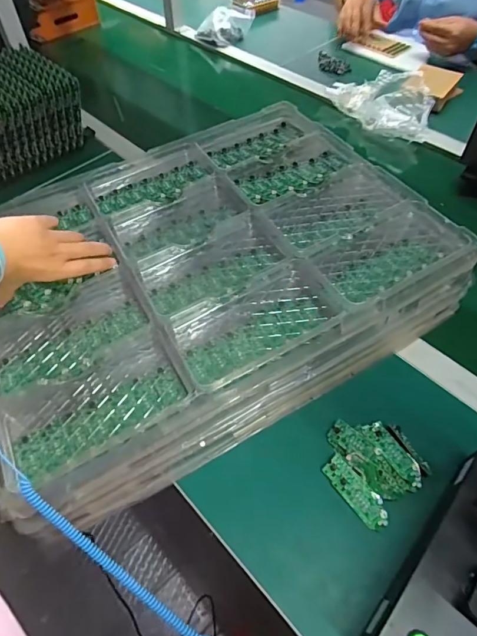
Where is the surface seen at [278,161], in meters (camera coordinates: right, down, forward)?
(0.060, -0.235, 0.621)

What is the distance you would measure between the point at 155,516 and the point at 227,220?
0.661 m

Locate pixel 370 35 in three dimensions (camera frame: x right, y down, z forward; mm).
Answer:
(339, -727, 1048)

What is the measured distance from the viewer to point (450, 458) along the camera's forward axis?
0.457 meters

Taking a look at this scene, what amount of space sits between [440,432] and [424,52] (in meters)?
1.000

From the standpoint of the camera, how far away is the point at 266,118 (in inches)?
26.95

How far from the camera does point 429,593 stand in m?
0.356

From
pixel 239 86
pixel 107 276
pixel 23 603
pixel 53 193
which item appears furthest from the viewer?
pixel 239 86

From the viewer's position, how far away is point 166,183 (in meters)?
0.589

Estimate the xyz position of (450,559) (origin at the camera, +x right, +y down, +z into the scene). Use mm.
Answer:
(178, 202, 371)

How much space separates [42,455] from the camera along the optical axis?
1.279ft

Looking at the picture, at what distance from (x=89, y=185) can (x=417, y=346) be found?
19.58 inches

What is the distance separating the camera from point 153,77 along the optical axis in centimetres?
122.9

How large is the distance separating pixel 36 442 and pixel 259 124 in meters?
0.560

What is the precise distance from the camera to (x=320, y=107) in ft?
3.177

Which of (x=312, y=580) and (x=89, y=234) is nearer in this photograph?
(x=312, y=580)

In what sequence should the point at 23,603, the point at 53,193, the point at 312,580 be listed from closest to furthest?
the point at 312,580
the point at 53,193
the point at 23,603

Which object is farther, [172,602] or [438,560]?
[172,602]

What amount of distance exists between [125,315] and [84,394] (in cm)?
10.0

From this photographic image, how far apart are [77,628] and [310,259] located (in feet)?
2.609

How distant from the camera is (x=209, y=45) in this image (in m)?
1.074

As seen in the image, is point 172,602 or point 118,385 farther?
point 172,602

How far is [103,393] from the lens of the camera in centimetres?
42.0
